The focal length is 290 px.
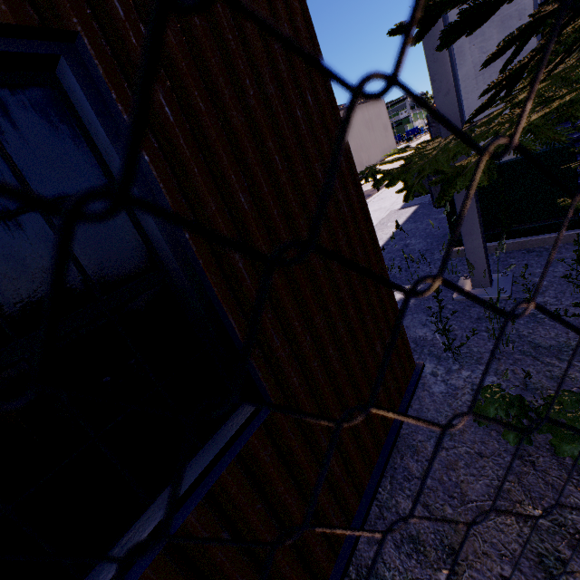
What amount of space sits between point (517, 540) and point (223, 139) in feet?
7.71

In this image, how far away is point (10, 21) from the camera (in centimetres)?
75

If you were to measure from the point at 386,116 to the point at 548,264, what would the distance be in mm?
17692

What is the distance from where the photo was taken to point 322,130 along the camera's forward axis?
5.89 ft

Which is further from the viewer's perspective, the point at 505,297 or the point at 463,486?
the point at 505,297

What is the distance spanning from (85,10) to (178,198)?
22.9 inches

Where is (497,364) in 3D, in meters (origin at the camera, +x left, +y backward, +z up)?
(-1.72, -2.40, -0.62)

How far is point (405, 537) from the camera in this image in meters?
1.61

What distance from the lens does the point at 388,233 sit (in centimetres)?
672

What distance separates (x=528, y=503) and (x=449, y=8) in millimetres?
2324

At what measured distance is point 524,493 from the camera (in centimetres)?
158

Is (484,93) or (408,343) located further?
(408,343)

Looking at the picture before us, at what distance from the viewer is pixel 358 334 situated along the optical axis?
6.34 feet

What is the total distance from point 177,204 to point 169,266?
24 cm

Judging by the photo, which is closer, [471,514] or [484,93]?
[471,514]

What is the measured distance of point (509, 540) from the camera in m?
1.44

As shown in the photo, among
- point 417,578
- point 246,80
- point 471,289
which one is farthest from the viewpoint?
point 471,289

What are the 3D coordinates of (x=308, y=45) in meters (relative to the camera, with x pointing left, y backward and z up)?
(-0.11, -1.75, 1.48)

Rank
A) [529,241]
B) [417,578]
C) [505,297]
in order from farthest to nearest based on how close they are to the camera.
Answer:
[529,241] > [505,297] > [417,578]

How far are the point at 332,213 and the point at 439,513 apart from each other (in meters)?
1.85

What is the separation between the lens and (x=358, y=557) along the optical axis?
1.61 meters

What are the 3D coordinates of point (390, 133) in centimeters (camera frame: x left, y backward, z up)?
(-517, -1497, 807)

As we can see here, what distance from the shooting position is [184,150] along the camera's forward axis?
109cm
